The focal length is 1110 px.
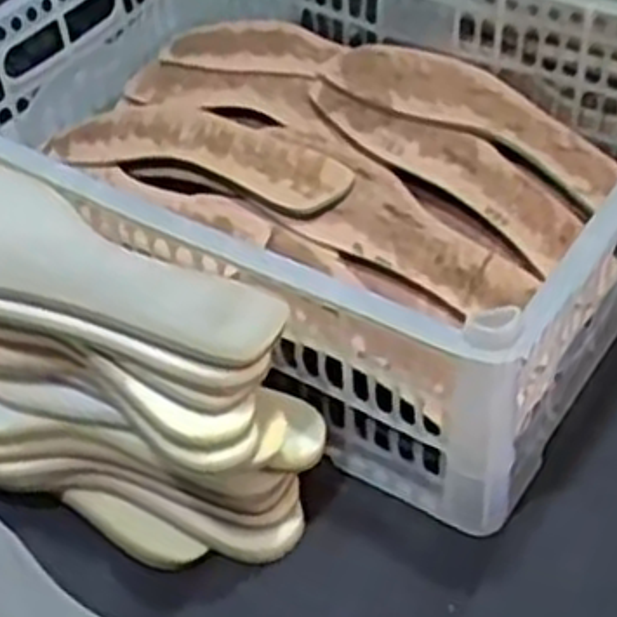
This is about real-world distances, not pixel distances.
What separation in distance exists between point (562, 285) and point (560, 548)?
153 millimetres

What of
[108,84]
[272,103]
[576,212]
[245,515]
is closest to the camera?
[245,515]

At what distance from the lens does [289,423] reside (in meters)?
0.583

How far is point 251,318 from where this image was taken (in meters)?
0.535

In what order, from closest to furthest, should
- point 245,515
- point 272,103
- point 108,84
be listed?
point 245,515, point 272,103, point 108,84

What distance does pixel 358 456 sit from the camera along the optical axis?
0.625 m

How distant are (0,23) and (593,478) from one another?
1.600 feet

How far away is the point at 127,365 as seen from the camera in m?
0.538

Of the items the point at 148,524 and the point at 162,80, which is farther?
the point at 162,80

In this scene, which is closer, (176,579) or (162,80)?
(176,579)

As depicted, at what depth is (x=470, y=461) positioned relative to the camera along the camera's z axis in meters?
0.559

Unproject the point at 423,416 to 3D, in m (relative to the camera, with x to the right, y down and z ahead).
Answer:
(0.061, 0.058, 0.590)

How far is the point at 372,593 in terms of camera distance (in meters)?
0.564

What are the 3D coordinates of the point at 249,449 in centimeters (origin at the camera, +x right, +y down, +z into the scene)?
(-2.9, 6.9, 53.6)

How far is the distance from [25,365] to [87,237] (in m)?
0.076

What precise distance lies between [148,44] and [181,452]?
0.457m

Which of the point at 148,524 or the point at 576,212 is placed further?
the point at 576,212

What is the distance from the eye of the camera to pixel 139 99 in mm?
828

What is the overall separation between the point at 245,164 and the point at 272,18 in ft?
0.734

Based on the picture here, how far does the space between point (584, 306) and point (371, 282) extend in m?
0.133

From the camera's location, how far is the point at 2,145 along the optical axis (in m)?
0.629

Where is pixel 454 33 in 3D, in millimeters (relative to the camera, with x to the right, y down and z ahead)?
(104, -195, 798)

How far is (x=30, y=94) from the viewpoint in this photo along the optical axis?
0.795 m
